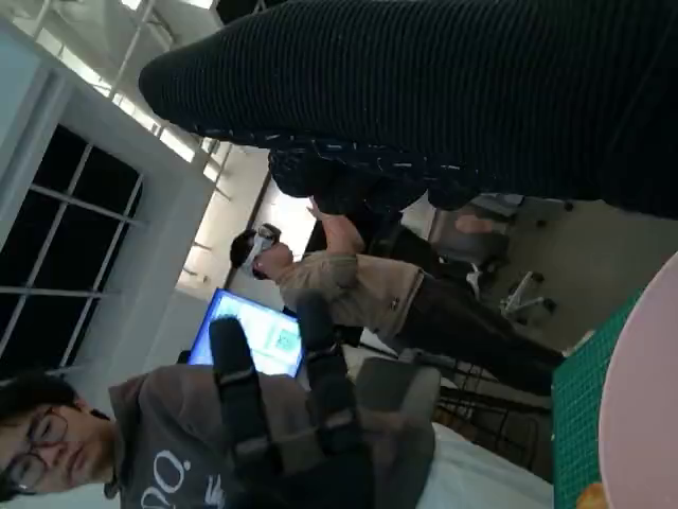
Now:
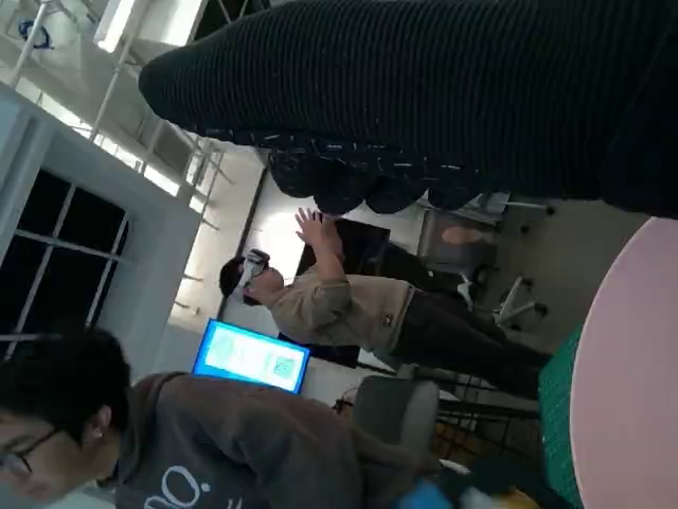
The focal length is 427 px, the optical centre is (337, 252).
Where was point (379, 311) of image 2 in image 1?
[386, 293]
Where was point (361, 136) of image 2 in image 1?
on the gripper
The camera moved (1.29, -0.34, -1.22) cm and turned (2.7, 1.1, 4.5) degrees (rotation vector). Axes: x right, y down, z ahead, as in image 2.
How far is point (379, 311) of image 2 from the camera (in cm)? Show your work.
In image 1: (386, 293)
Lens distortion: small
Without the rotation = (386, 293) rotated by (-2.7, -1.1, -4.5) degrees = (382, 310)
Parallax in x = 382 - 379 = 3 px, too small to triangulate
Depth ~ 142.2 cm
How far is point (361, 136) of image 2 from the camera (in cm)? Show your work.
In image 1: it moves with the camera, so can't triangulate
Depth ~ 7.5 cm
